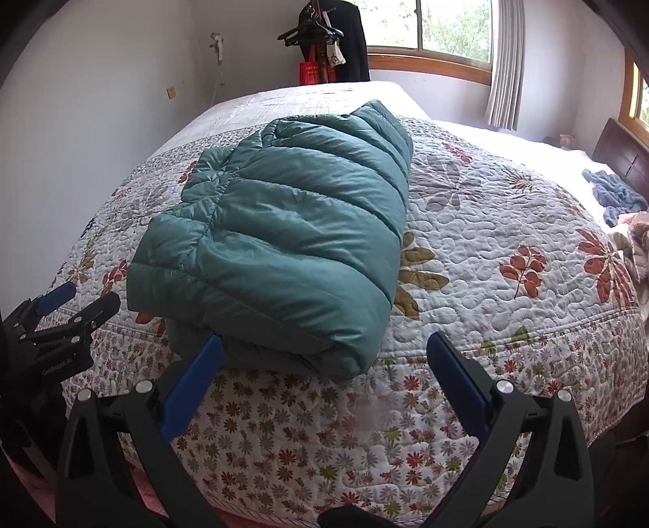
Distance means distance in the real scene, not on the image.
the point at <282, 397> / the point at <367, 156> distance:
0.273m
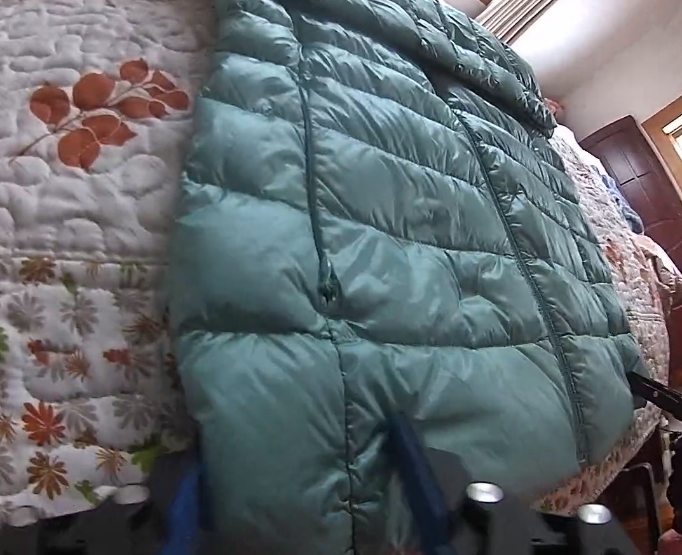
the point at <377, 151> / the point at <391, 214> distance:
0.039m
